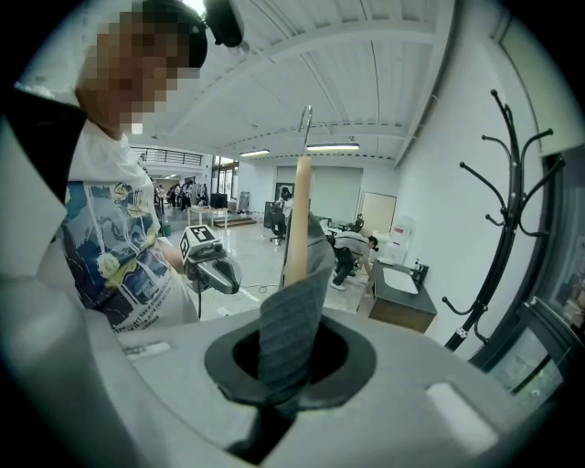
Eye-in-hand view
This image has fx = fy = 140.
farther one between the spot at pixel x=283, y=164 and the spot at pixel x=347, y=156:
The spot at pixel x=283, y=164
deeper object, the spot at pixel x=342, y=210 vs the spot at pixel x=262, y=206:
The spot at pixel x=262, y=206
Distance (the spot at pixel x=283, y=164, the spot at pixel x=262, y=206):
174 cm
dist the spot at pixel x=410, y=323 to the spot at pixel x=342, y=210:
401 cm
the spot at pixel x=343, y=186 z distance from camera:
421 cm
real distance the spot at pixel x=230, y=201 to the spot at pixel x=347, y=156:
463 cm
the spot at pixel x=230, y=201 camera range:
519 cm
